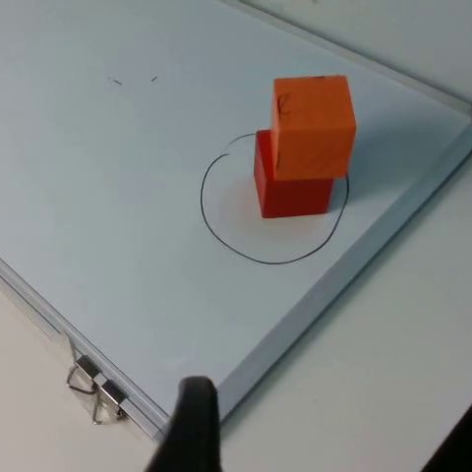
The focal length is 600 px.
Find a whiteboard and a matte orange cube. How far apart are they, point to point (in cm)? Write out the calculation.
Whiteboard: at (58, 128), depth ≈ 56.9 cm
Matte orange cube: at (314, 125), depth ≈ 39.8 cm
Gap across the image ≈ 20.2 cm
Depth gap = 56.9 - 39.8 = 17.1 cm
Distance = sqrt(gap across the image^2 + depth gap^2) = sqrt(20.2^2 + 17.1^2) = 26.5 cm
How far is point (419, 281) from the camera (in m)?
0.442
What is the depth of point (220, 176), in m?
0.512
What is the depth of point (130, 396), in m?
0.410
